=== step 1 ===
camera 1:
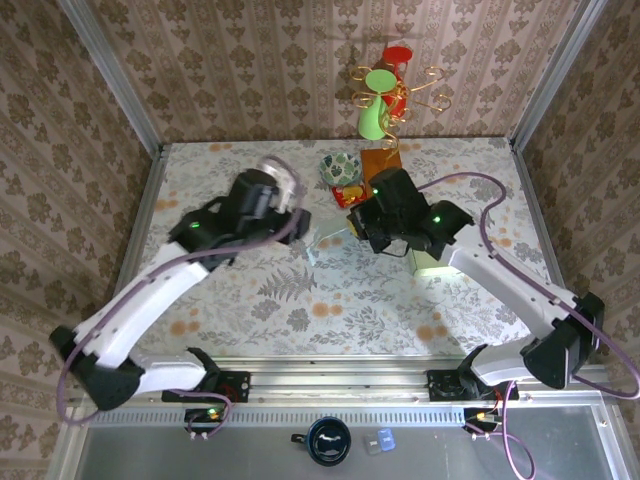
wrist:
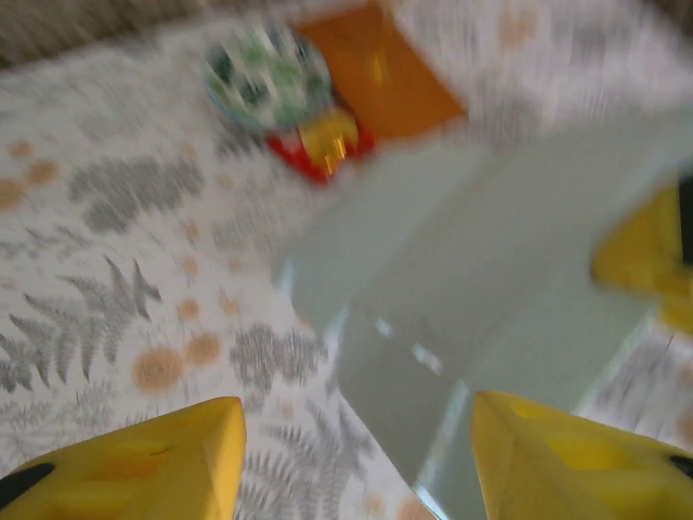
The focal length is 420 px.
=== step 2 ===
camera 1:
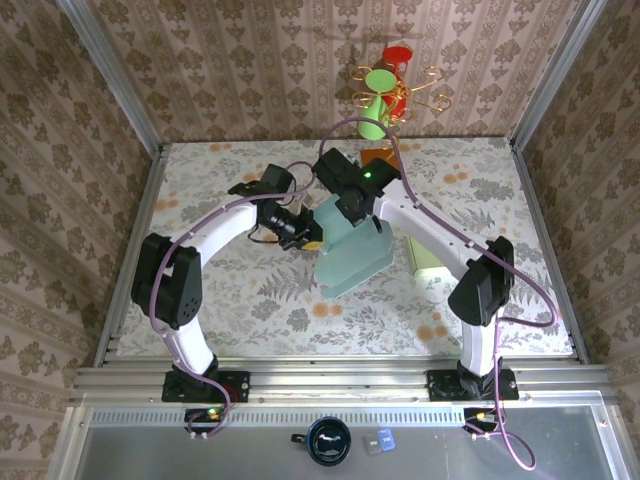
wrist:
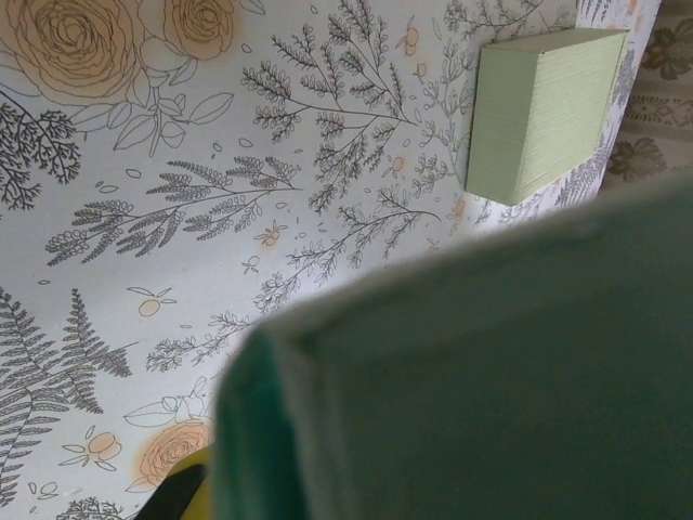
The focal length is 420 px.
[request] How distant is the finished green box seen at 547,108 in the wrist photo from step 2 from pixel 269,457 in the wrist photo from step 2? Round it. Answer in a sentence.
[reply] The distance from pixel 269,457 in the wrist photo from step 2 to the finished green box seen at 547,108 in the wrist photo from step 2 is 0.29 meters.
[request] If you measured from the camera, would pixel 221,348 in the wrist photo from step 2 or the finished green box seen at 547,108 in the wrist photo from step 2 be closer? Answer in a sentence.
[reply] Depth-wise, of pixel 221,348 in the wrist photo from step 2 and the finished green box seen at 547,108 in the wrist photo from step 2, the nearer is pixel 221,348 in the wrist photo from step 2.
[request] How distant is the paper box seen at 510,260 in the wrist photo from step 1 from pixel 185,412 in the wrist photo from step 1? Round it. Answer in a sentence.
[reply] The estimated distance from the paper box seen at 510,260 in the wrist photo from step 1 to pixel 185,412 in the wrist photo from step 1 is 0.14 meters.
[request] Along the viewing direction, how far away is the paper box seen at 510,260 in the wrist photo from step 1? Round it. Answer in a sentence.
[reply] The paper box seen at 510,260 in the wrist photo from step 1 sits 0.18 meters from the camera.
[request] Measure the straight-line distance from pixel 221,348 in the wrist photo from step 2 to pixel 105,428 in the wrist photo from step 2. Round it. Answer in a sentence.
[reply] Pixel 221,348 in the wrist photo from step 2 and pixel 105,428 in the wrist photo from step 2 sit about 0.06 meters from each other.
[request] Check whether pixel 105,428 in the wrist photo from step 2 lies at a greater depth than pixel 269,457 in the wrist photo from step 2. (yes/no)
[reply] Yes
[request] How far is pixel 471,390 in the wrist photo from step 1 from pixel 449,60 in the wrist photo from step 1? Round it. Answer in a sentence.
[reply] The 3D distance between pixel 471,390 in the wrist photo from step 1 and pixel 449,60 in the wrist photo from step 1 comes to 0.48 meters.
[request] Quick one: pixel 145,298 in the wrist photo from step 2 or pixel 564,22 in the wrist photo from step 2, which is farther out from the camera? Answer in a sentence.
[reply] Of the two, pixel 564,22 in the wrist photo from step 2 and pixel 145,298 in the wrist photo from step 2, the farther is pixel 564,22 in the wrist photo from step 2.
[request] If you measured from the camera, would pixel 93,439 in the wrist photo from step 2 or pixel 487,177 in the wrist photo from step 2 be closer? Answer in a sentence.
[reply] Of pixel 487,177 in the wrist photo from step 2 and pixel 93,439 in the wrist photo from step 2, the one nearer the lens is pixel 93,439 in the wrist photo from step 2.
